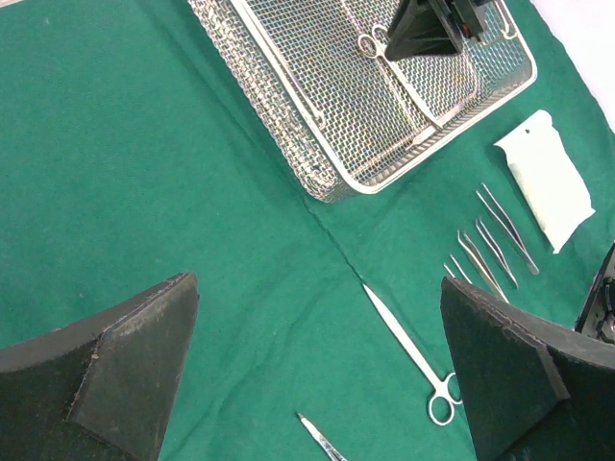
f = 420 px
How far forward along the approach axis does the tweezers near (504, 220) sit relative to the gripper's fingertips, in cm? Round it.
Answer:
The gripper's remaining advance to be level with the tweezers near (504, 220) is 26 cm.
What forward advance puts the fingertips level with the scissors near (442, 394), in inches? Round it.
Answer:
The gripper's remaining advance to be level with the scissors near (442, 394) is 2 in.
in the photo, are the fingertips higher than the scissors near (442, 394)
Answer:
Yes.
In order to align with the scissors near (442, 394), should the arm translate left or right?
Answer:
In the photo, the scissors near (442, 394) is found to the right of the gripper.
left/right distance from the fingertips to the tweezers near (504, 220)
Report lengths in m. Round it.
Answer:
To line the gripper up with the tweezers near (504, 220), it needs to move 0.22 m right.
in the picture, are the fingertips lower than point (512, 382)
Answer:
No.
